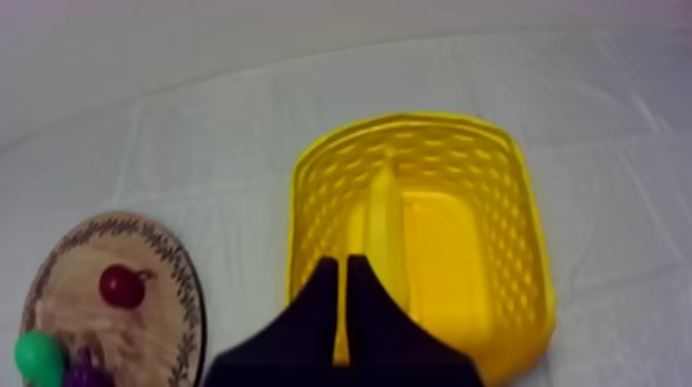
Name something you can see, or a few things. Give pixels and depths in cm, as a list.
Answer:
- banana (384, 218): 35.9 cm
- basket (519, 226): 30.0 cm

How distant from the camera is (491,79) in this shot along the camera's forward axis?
47.4 centimetres

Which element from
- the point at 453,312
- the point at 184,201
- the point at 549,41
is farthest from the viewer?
the point at 549,41

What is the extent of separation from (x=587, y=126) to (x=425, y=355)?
45.4 centimetres

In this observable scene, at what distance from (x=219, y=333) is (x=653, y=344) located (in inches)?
16.87

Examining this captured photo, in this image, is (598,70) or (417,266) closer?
(417,266)

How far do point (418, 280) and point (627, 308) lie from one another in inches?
8.47

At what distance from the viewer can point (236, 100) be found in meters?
0.513

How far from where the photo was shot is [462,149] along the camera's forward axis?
345 mm

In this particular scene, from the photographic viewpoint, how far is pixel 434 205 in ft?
1.294

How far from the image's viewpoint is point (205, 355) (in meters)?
0.349

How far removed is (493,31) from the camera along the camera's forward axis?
20.36 inches

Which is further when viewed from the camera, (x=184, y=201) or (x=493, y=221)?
(x=184, y=201)

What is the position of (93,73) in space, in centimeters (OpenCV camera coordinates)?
(-41.5, -19.0, 50.7)

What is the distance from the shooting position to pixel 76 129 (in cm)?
54.8

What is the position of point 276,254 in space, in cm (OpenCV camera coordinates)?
(-8.2, 6.0, 39.6)

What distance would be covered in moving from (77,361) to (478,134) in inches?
17.92

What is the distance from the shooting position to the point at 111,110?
552mm
